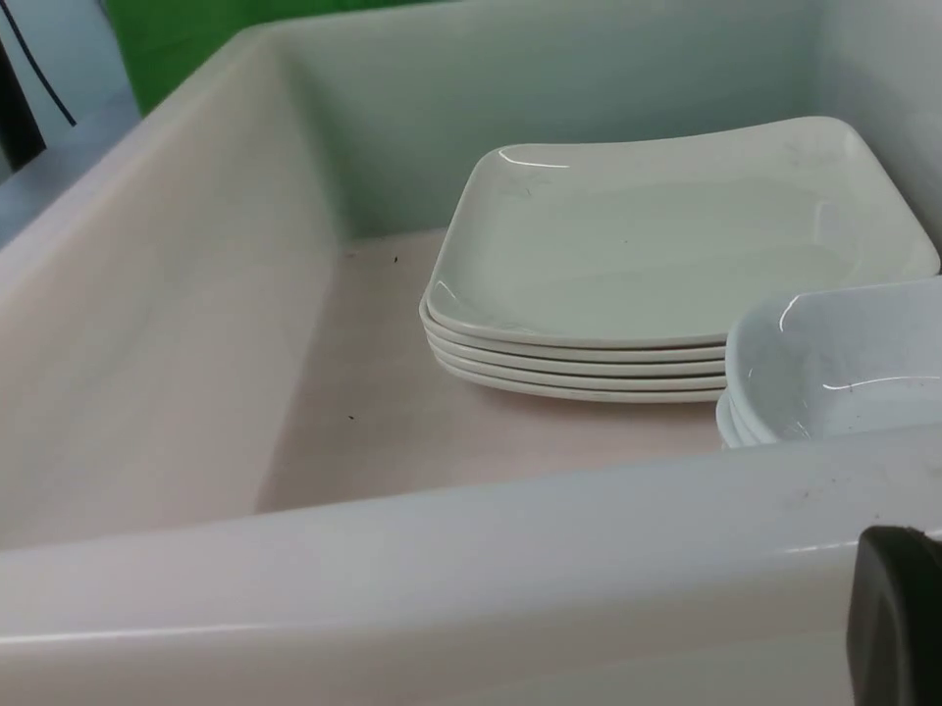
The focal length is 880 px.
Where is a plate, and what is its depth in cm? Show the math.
Position in the image: (620, 241)
Edge pixels: (436, 262), (914, 216)
Size in the image = sqrt((914 - 436)**2 + (262 - 216)**2) = 480 px
Actual size ~ 24.6 cm
Depth = focal length * actual size / size in the image = 880 * 24.6 / 480 = 45.1 cm
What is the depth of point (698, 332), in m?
0.372
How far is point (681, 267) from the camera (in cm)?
47.0
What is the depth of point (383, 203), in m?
0.605
